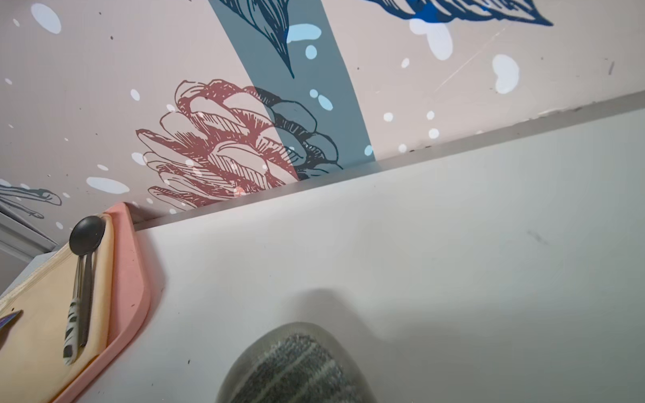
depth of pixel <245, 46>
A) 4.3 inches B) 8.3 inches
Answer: B) 8.3 inches
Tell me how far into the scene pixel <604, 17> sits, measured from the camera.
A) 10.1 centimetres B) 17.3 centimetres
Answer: B) 17.3 centimetres
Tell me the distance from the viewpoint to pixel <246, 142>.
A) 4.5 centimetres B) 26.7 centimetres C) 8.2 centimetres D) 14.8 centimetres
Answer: B) 26.7 centimetres
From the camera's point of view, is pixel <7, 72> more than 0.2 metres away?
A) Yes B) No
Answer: A) Yes
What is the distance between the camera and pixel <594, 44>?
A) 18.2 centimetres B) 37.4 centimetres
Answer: A) 18.2 centimetres
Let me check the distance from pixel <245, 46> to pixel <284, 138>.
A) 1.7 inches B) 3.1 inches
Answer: B) 3.1 inches
